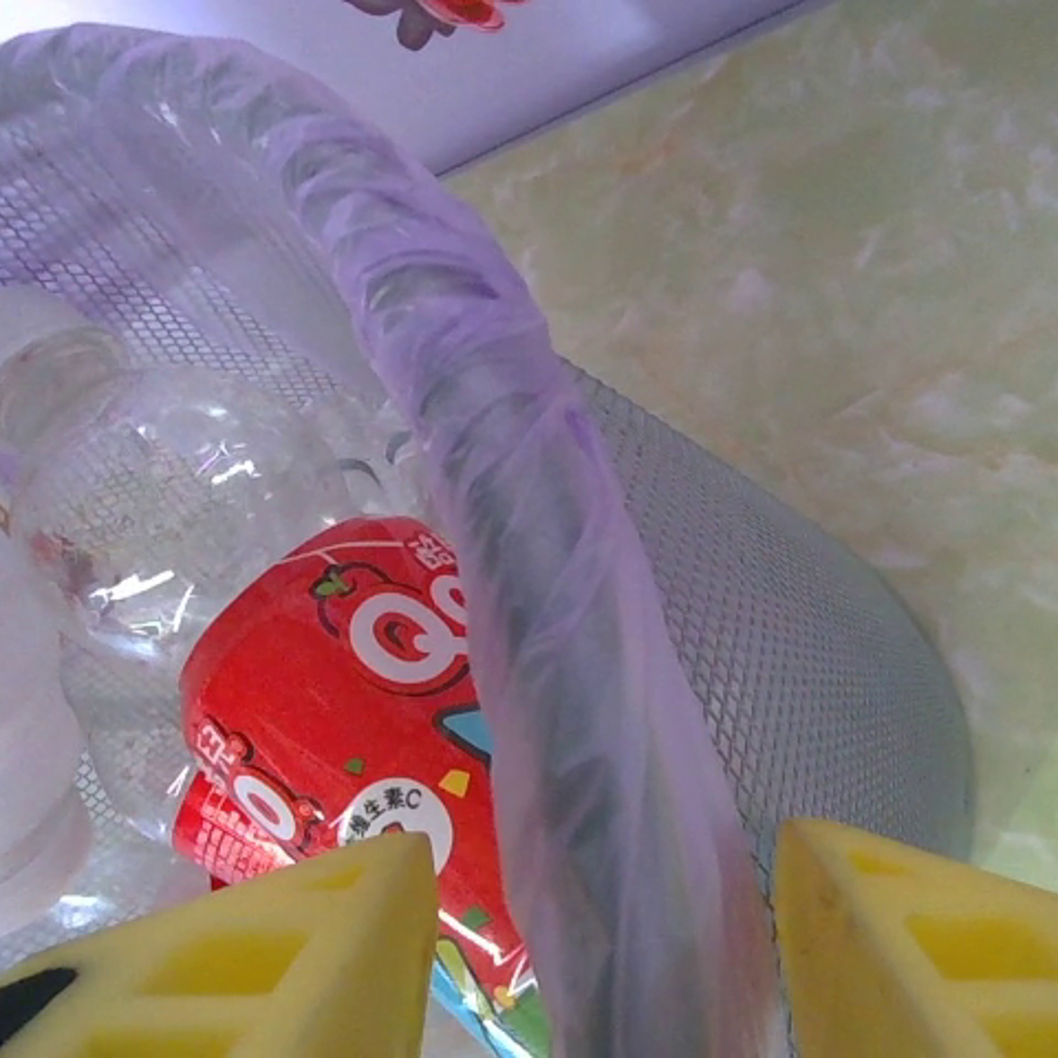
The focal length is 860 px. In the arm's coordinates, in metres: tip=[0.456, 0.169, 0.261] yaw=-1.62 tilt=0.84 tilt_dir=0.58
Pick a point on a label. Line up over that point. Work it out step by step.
Label: pixel (329, 693)
Where the gripper would land: (991, 755)
Error right in the picture: about -0.060 m
Error up in the picture: about 0.021 m
Picture right, in the arm's axes = (cos(yaw), sin(yaw)) = (cos(-1.62), sin(-1.62)) = (-0.049, -0.999)
Picture up, in the arm's axes = (-sin(yaw), cos(yaw)) = (0.999, -0.049)
Move = error right * picture right + error up * picture up = -0.060 * (-0.049, -0.999) + 0.021 * (0.999, -0.049) = (0.024, 0.059) m
Target = tip + move = (0.456, 0.169) + (0.024, 0.059) = (0.480, 0.228) m
Distance to move = sqrt(0.024^2 + 0.059^2) = 0.064 m
Lined up before the move (within 0.02 m)? 0.064 >= 0.02, so no
